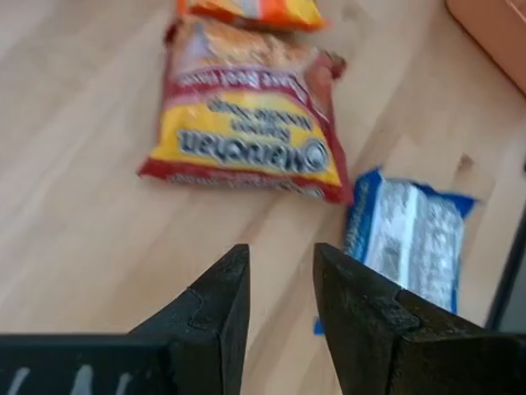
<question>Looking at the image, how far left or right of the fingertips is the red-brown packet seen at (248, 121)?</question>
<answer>12 mm to the left.</answer>
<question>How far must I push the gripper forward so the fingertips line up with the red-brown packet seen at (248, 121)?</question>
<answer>122 mm.</answer>
